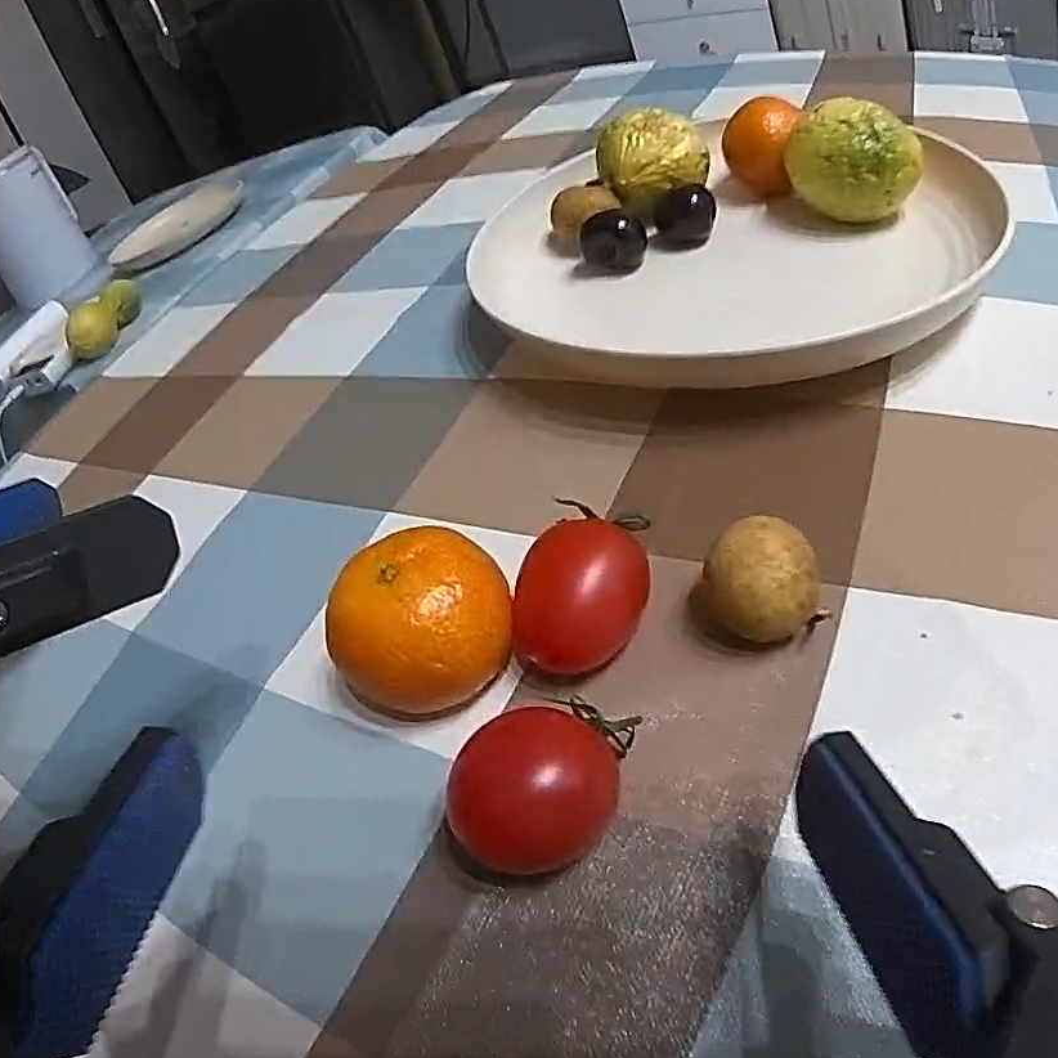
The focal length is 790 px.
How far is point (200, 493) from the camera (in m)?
0.28
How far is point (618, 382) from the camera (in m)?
0.24
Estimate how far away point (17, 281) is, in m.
0.97
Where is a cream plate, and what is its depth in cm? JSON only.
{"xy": [785, 294], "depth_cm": 24.4}
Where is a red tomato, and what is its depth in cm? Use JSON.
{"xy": [536, 776], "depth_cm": 12.9}
